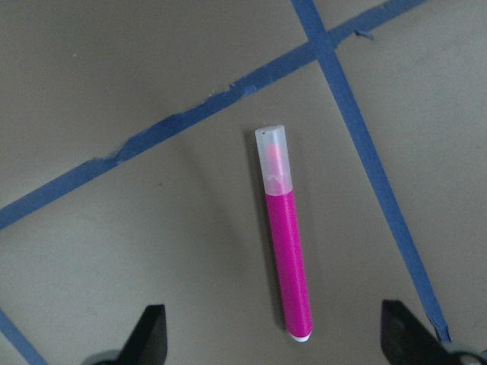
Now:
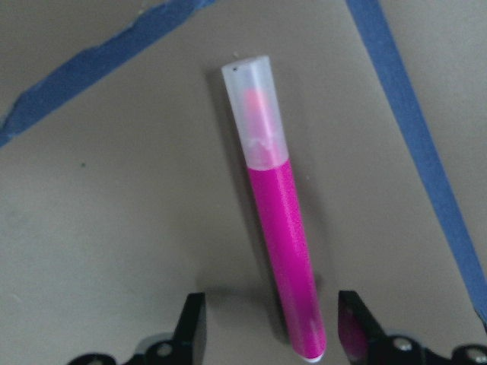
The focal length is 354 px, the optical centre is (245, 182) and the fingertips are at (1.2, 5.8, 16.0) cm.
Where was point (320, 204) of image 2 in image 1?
[313, 223]
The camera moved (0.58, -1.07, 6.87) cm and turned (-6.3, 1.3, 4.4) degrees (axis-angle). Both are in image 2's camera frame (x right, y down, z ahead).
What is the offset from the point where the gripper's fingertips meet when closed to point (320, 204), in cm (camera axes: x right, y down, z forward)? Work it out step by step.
Match in image 1: (313, 223)
Lens distortion: small
Corrected for the turn = (313, 223) rotated by (6.3, -1.3, -4.4) degrees = (306, 179)
Parallax in y = 179 - 204 = -25 px
Pixels from centre = 179 - 182 = -3 px
Depth = (focal length * move down - pixels from centre * move ahead) / parallax = (354 * (-1.07) - (-3) * 6.87) / (-25) = (-378.78 - (-20.61)) / (-25) = -358.17 / (-25) = 14.3 cm
Right of the camera = (x - centre x) * depth / focal length = (320 - 245) * 14.3 / 354 = 3.0 cm
Down from the camera = (y - centre y) * depth / focal length = (204 - 182) * 14.3 / 354 = 0.9 cm
Offset = (right, down, depth) - fingertips = (3.0, 0.9, 14.3) - (1.2, 5.8, 16.0) = (1.8, -4.9, -1.7) cm
Between the fingers? no
